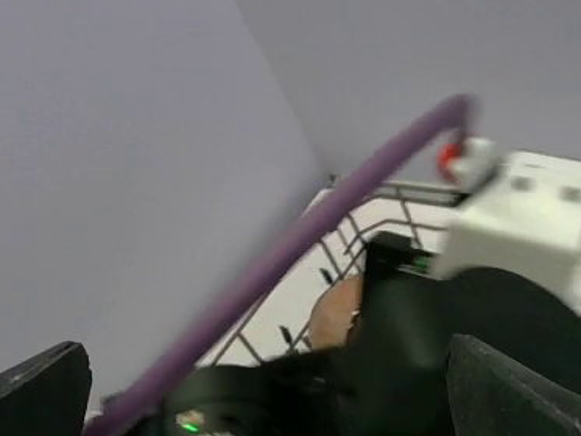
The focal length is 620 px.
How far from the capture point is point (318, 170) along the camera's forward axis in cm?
101.9

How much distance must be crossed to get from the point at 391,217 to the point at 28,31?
499 mm

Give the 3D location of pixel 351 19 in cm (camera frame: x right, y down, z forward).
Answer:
(7.1, -23.2, 74.4)

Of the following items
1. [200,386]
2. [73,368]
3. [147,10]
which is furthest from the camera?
[147,10]

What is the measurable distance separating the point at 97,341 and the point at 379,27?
1.672 ft

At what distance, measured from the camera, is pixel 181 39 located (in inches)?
31.65

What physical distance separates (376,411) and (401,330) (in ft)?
0.08

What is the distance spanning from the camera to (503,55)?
65.8 cm

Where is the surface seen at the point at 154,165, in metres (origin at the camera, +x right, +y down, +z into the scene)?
(-0.173, -0.066, 0.796)

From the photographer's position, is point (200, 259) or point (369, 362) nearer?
point (369, 362)

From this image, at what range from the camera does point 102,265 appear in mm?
756

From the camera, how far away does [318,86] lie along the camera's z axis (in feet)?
2.85

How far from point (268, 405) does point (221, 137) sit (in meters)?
0.68

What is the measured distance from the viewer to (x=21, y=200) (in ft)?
2.22

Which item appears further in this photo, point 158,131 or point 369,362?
point 158,131

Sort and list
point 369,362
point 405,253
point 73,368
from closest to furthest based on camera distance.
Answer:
point 73,368 < point 369,362 < point 405,253

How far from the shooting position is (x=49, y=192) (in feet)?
2.29

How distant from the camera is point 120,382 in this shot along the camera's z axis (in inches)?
31.20

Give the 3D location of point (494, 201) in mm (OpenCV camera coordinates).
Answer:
(81, -6, 246)

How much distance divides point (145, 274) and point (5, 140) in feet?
0.79

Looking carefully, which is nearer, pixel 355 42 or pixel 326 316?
pixel 326 316

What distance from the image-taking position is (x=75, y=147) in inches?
28.22

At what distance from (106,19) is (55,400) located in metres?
0.68
